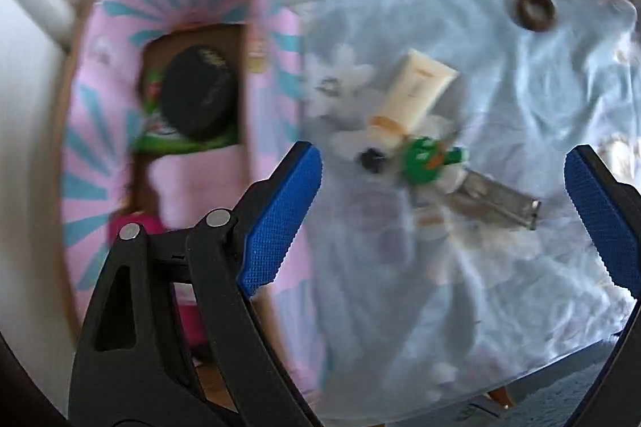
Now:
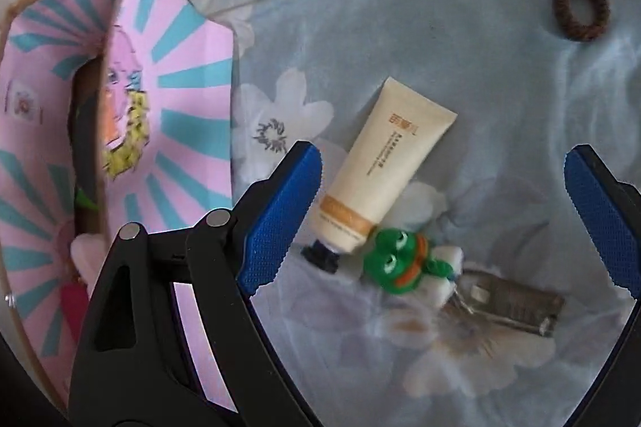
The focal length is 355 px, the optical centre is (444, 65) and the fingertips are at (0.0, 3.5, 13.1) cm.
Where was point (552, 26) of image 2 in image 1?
[516, 20]
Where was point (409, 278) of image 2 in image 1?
[434, 165]
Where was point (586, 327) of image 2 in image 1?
[563, 228]
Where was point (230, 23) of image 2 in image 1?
[297, 11]
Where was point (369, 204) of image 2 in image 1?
[405, 118]
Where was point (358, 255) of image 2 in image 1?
[397, 156]
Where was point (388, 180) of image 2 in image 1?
[416, 105]
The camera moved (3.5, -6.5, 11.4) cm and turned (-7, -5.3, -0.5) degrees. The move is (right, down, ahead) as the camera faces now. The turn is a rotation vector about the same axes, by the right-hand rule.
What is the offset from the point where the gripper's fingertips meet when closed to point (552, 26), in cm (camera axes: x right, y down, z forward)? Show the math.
Same point in image 1: (516, 20)
Lens distortion: small
Corrected for the turn = (516, 20) rotated by (7, 5.3, 0.5) degrees = (554, -26)
Shift in y = -26 - 26 = -52 px
Pixels from centre = -26 - 65 = -91 px
Depth = (focal length * move down - pixels from centre * move ahead) / shift = (355 * (-6.5) - (-91) * 11.4) / (-52) = (-2307.5 - (-1037.4)) / (-52) = -1270.1 / (-52) = 24.4 cm
Right of the camera ~ 7.7 cm
Down from the camera ~ -2.8 cm
Offset = (right, down, depth) - fingertips = (7.7, -2.8, 24.4) - (0.0, 3.5, 13.1) = (7.7, -6.3, 11.3) cm
If I closed now, would that point be between the fingertips? no
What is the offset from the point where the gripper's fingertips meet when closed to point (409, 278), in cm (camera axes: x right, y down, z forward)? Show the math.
Same point in image 1: (434, 165)
Lens distortion: too large to triangulate
Depth ~ 16.3 cm
Right of the camera ~ -1.9 cm
Down from the camera ~ 11.3 cm
Offset = (right, down, depth) - fingertips = (-1.9, 11.3, 16.3) - (0.0, 3.5, 13.1) = (-1.9, 7.8, 3.2) cm
If I closed now, would that point be between the fingertips? no
